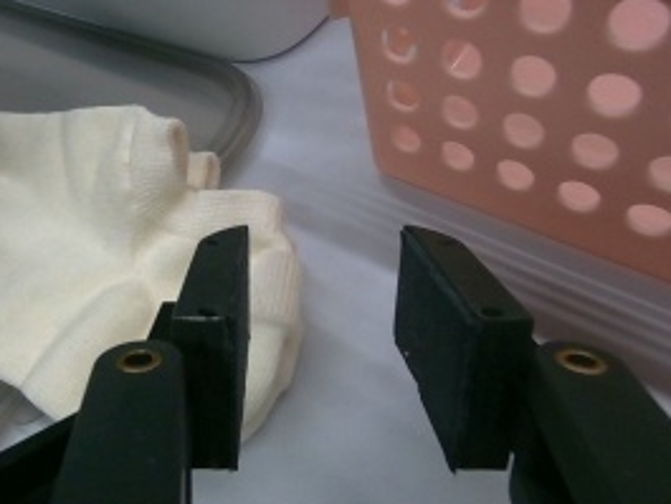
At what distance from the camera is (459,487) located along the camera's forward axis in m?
0.122

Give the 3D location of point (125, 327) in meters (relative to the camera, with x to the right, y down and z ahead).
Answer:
(-0.051, 0.019, 0.130)

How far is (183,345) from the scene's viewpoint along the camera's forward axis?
2.82 inches

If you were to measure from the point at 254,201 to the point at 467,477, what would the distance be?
82 millimetres

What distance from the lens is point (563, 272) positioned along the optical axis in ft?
0.485

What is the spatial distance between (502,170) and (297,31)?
0.363 ft

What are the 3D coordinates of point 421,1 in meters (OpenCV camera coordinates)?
(0.017, -0.051, 0.112)

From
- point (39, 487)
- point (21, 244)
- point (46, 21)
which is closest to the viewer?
point (39, 487)

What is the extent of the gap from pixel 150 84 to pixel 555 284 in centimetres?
16.5

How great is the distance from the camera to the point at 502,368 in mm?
76

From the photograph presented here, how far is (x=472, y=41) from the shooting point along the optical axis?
0.374ft

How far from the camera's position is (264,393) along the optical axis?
124mm

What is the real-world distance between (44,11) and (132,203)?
184 mm

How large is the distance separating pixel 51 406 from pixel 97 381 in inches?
2.47

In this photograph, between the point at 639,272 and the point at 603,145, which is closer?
the point at 603,145

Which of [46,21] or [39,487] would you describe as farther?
[46,21]

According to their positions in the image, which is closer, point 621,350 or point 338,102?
point 621,350

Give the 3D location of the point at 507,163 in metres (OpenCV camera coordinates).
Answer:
(0.041, -0.021, 0.136)

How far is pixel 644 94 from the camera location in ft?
0.340

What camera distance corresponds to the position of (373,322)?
0.479ft

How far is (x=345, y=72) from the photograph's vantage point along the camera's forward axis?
0.204 m

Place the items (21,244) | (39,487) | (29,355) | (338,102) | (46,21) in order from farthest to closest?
(46,21)
(338,102)
(21,244)
(29,355)
(39,487)
